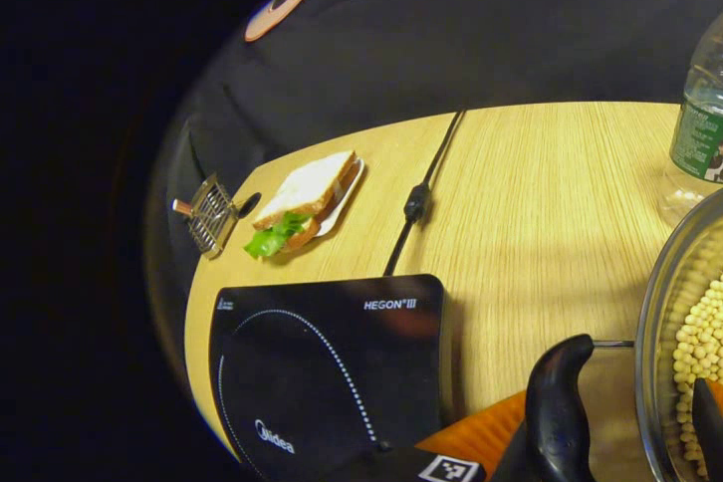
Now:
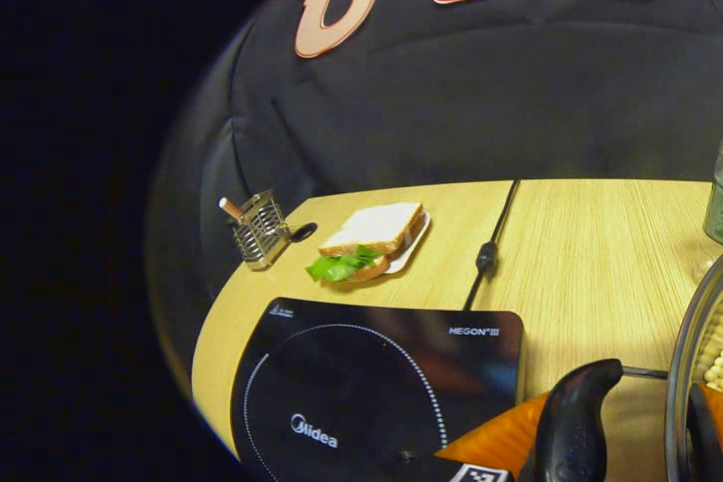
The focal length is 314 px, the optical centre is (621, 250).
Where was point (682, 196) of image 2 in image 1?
[648, 117]
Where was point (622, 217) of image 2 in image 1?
[577, 145]
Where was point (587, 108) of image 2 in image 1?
[539, 29]
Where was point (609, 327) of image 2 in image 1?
[558, 275]
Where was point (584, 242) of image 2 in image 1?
[531, 175]
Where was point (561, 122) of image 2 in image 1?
[510, 47]
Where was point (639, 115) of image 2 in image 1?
[599, 35]
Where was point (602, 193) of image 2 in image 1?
[556, 119]
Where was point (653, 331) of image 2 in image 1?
[610, 277]
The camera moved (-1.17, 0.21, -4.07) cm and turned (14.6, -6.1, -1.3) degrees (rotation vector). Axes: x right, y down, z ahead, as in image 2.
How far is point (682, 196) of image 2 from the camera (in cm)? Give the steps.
Same point in image 1: (648, 117)
Lens distortion: too large to triangulate
Depth ≈ 42.8 cm
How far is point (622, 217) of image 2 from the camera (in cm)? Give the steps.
Same point in image 1: (577, 145)
Lens distortion: too large to triangulate
Depth ≈ 37.0 cm
